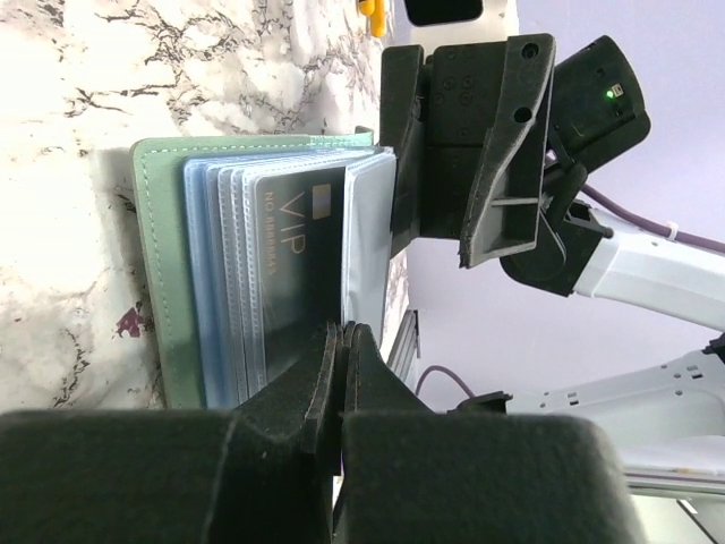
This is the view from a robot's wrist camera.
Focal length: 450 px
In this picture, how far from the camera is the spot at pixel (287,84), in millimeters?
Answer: 246 mm.
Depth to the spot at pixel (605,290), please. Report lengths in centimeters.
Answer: 33.0 cm.
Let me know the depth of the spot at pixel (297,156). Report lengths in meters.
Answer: 0.138 m.
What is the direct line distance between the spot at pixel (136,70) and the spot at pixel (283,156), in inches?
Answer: 2.0 in.
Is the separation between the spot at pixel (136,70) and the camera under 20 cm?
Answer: Yes.
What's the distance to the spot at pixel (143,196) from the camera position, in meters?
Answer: 0.118 m.
